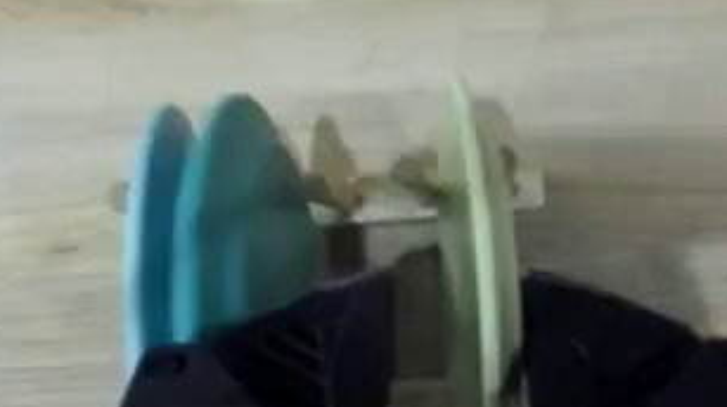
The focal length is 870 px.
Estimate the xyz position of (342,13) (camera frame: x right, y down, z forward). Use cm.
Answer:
(-0.7, -6.6, 30.7)

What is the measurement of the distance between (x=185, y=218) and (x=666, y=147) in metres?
0.17

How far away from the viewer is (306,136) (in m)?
0.30

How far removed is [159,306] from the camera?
7.72 inches

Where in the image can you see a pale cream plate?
(479, 221)

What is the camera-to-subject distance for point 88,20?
322 mm

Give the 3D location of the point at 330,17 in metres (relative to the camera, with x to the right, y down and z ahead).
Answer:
(-0.011, -0.065, 0.307)

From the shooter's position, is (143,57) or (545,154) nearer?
(545,154)

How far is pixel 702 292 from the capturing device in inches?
10.88

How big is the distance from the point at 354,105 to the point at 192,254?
0.396ft

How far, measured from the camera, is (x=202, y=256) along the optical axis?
197 mm

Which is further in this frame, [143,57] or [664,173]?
[143,57]

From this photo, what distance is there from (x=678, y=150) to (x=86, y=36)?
8.31 inches

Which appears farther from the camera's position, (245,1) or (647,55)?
(245,1)

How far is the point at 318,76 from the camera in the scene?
12.04 inches

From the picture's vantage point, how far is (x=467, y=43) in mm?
298

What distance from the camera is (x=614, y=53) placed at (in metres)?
0.29

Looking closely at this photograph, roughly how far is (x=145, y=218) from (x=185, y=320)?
25 millimetres
